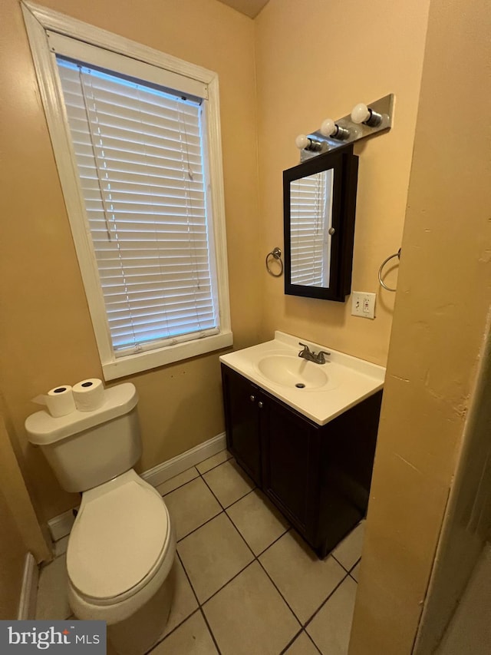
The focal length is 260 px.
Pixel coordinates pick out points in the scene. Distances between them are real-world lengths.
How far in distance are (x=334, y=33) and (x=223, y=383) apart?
1732mm

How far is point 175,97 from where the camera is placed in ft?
4.30

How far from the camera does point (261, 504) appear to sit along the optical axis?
4.92ft

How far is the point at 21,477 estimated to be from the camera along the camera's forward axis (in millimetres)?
1098

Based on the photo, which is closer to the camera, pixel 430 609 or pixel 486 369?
pixel 486 369

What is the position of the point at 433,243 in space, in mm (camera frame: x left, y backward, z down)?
(-313, -430, -140)

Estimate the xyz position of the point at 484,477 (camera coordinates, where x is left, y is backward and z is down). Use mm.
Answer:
(-516, -559, 323)

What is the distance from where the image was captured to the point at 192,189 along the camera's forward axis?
1445mm

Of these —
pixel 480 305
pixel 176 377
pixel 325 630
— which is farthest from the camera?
pixel 176 377

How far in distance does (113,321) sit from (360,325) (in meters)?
1.25

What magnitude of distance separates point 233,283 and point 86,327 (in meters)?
0.87

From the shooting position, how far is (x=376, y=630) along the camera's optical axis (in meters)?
0.71

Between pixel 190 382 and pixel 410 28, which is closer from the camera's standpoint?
pixel 410 28

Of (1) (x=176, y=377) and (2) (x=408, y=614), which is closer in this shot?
(2) (x=408, y=614)

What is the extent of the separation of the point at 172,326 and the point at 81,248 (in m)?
0.60

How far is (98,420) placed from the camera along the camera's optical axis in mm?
1131

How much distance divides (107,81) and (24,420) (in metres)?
1.56

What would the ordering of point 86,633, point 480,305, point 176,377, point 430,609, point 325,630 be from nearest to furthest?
point 480,305 < point 430,609 < point 86,633 < point 325,630 < point 176,377

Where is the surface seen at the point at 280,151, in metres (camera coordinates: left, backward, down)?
(-0.20, -1.48, -1.00)

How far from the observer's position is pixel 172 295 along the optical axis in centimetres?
151

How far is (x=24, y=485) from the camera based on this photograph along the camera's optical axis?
1.11 m

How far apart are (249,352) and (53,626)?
128 cm

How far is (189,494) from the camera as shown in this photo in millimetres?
1576
